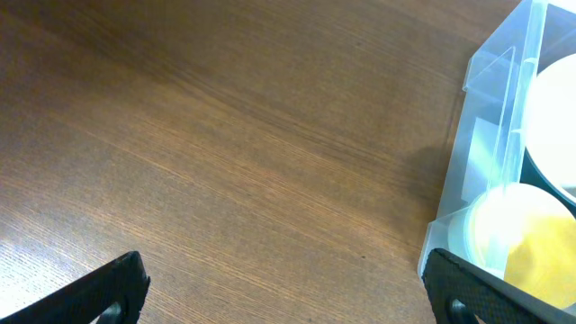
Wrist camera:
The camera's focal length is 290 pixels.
Tell me the gap between the fingertips and the container at column 533, row 40.
=> approximately 13.4 in
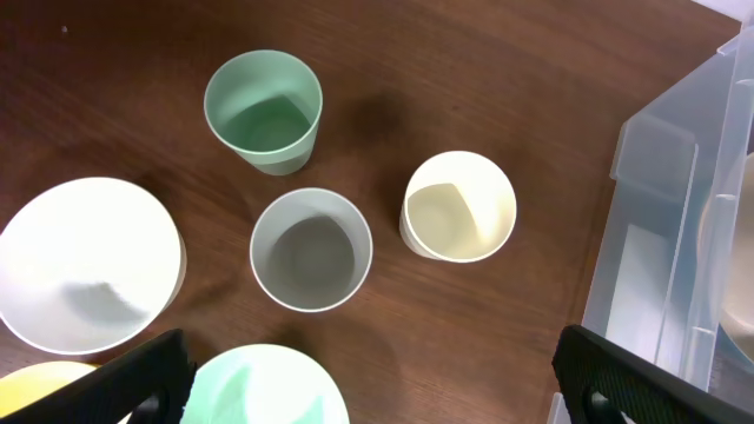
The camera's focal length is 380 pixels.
Tell me the gap between the fingertips and the white plastic cup at column 460, row 200.
=> approximately 9.7 in
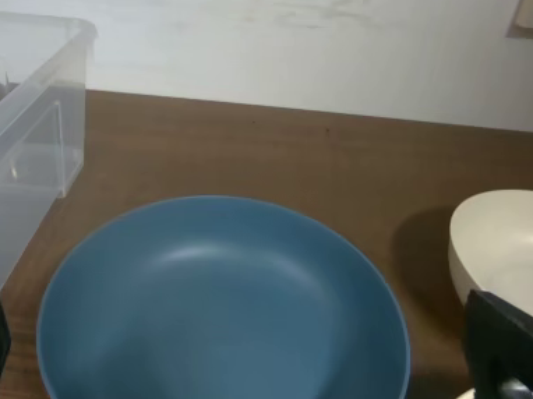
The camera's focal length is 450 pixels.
Tell me the gap between the fingertips and the blue bowl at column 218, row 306.
=> approximately 9.1 in
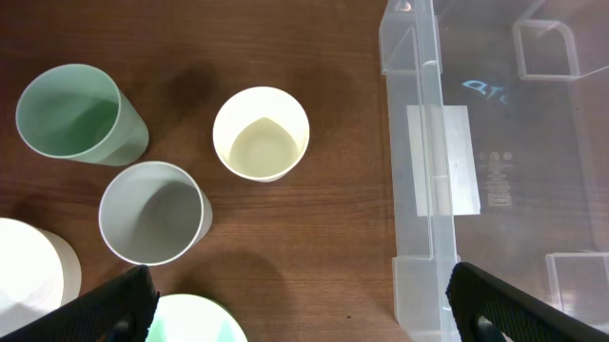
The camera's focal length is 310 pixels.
Tell me the gap between the fingertips and the mint-green cup at column 81, row 124.
=> approximately 12.0 in
